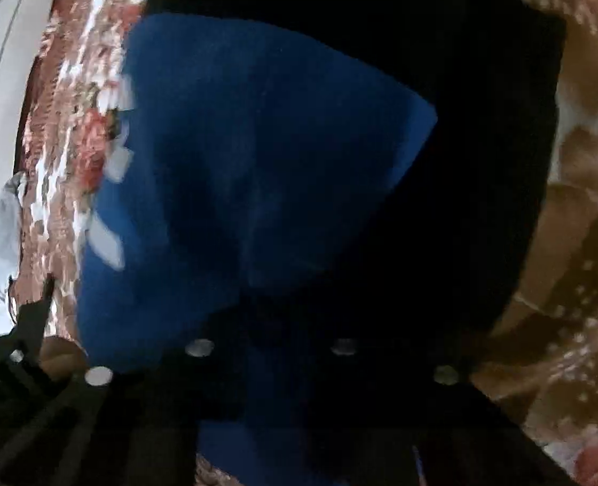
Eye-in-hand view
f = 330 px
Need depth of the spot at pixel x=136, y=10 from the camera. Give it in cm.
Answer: 32.7
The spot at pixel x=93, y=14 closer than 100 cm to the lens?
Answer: Yes.
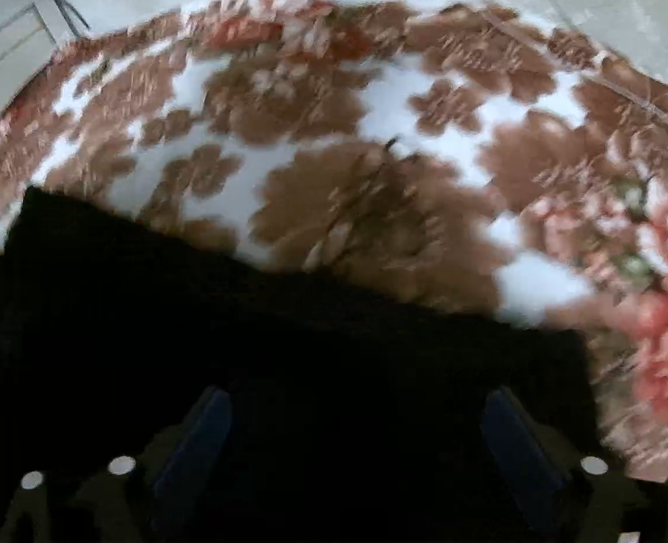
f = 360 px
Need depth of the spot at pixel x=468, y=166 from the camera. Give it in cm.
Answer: 30.9
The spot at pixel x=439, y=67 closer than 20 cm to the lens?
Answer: No.
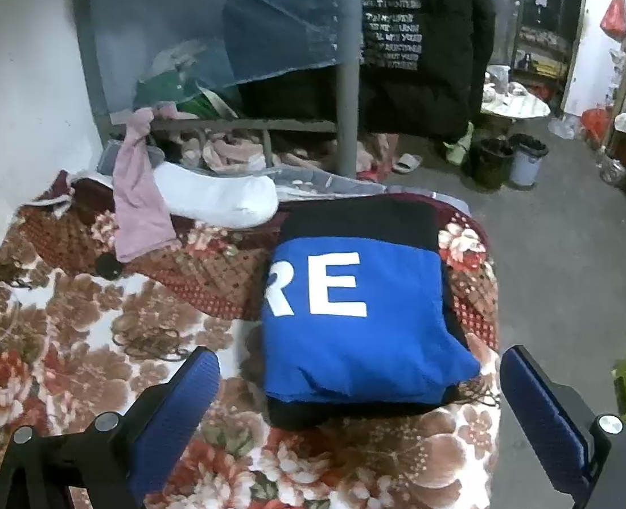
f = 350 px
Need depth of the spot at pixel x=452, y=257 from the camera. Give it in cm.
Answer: 64.9
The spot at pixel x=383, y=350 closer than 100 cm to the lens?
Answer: Yes.
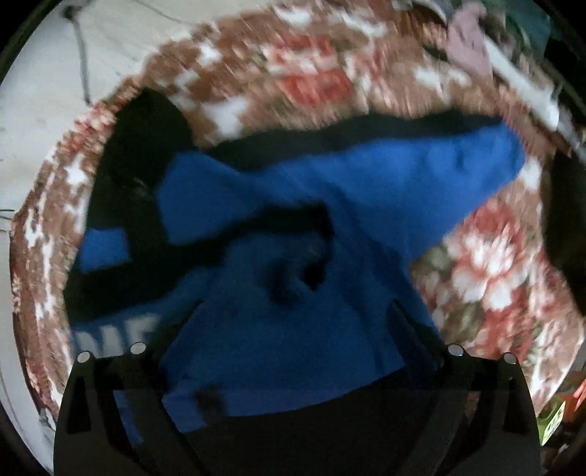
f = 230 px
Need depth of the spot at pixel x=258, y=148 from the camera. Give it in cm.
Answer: 29.5
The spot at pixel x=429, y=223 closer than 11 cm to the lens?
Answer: No.
